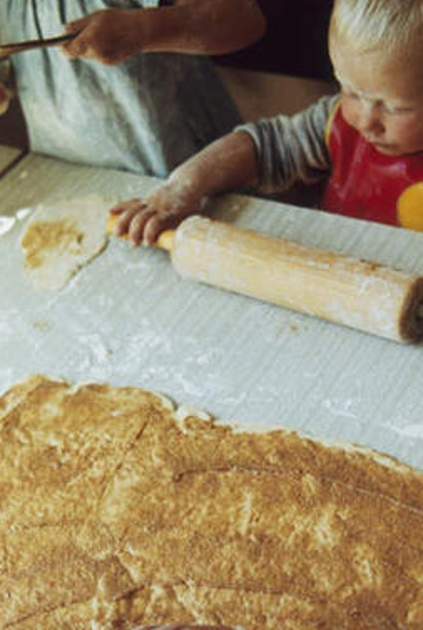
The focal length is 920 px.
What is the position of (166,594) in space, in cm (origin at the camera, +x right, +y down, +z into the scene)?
(-4, 24, 77)

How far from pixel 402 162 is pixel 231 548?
582mm

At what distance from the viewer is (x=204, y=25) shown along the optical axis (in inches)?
49.1

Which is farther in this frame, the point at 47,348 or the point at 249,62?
the point at 249,62

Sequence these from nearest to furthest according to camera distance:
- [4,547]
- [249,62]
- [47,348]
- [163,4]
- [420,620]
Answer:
[420,620] → [4,547] → [47,348] → [163,4] → [249,62]

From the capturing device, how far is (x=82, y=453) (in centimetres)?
91

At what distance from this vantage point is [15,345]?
1.06 metres

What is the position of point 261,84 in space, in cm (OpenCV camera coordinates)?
(9, -43, 177)

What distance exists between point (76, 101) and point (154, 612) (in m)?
0.81

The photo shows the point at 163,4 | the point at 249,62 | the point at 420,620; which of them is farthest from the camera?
the point at 249,62

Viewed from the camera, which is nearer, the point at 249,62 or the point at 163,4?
the point at 163,4

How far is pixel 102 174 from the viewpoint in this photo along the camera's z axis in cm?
126

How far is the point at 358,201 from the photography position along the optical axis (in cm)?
121

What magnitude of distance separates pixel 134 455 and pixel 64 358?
19cm

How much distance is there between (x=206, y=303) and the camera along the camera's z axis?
3.43 feet

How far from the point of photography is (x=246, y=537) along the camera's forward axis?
2.61ft

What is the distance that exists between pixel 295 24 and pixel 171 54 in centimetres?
37

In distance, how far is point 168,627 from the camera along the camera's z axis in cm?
68

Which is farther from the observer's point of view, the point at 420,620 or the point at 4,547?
the point at 4,547

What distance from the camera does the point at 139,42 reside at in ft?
3.88

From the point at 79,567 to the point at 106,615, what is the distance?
6cm

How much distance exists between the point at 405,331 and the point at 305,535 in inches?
9.7

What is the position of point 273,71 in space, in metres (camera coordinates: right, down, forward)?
(0.11, -0.43, 1.67)
